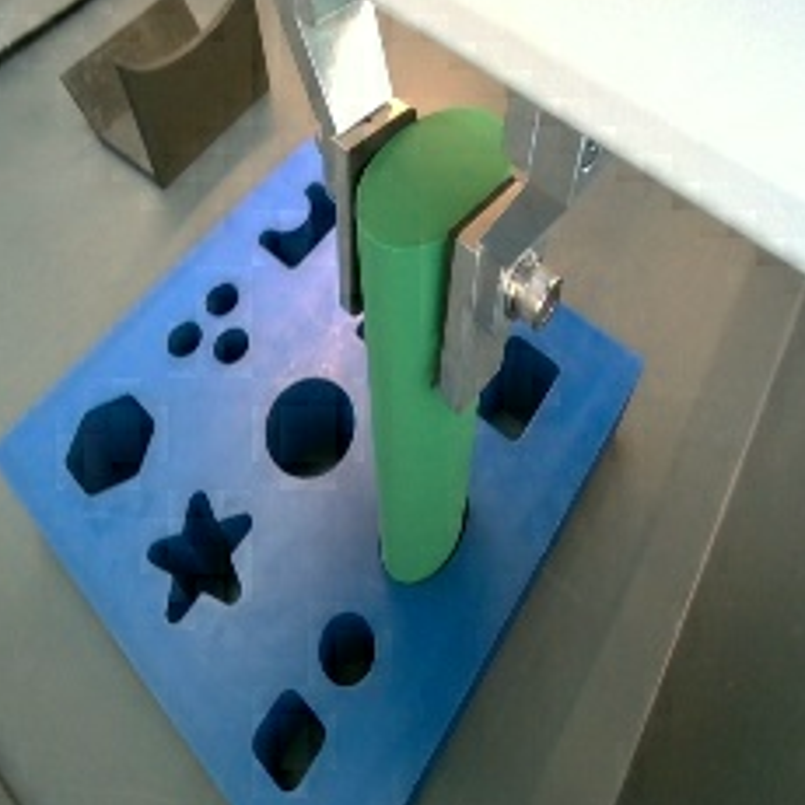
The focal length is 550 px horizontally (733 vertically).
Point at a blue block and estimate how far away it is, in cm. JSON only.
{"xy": [320, 761], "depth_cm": 19.8}
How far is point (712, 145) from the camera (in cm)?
6.5
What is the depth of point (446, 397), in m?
0.137
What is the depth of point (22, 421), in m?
0.269
